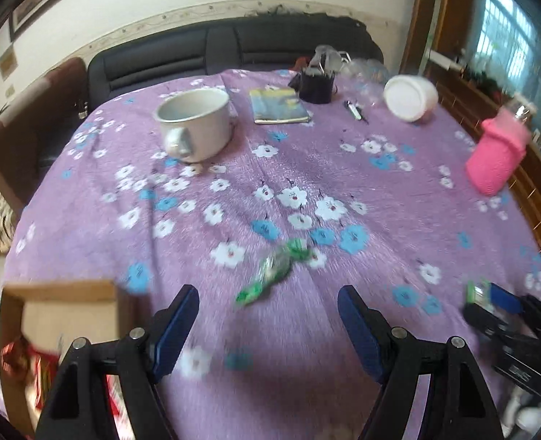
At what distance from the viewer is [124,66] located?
33.43 inches

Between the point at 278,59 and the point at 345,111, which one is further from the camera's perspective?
the point at 278,59

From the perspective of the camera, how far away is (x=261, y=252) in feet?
0.576

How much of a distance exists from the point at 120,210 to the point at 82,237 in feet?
0.183

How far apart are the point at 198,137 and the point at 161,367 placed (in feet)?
0.654

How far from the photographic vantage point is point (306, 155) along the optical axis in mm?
251

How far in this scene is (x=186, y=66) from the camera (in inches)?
37.10

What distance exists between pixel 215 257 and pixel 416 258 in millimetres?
182

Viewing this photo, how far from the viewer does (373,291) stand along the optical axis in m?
0.160

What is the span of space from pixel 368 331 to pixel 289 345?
0.268 feet

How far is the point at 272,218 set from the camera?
0.193 meters

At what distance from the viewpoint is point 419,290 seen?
158 millimetres

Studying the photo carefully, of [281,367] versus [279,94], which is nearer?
[281,367]

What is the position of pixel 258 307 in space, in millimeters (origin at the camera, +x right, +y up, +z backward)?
(-9, -63, -153)

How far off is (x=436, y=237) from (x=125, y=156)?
1.294ft

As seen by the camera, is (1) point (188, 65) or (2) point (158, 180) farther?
(1) point (188, 65)

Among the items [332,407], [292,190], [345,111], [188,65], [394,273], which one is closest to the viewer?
[332,407]

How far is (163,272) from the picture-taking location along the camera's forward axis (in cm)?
16.4

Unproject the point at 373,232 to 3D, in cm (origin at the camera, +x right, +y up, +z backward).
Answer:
(9.2, -1.0, -18.5)

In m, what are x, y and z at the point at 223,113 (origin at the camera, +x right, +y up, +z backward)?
(-0.048, 0.111, -0.211)

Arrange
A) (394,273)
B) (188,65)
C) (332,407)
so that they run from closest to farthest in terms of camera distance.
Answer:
(332,407), (394,273), (188,65)

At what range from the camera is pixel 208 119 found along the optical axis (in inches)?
7.77

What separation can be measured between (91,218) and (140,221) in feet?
0.239
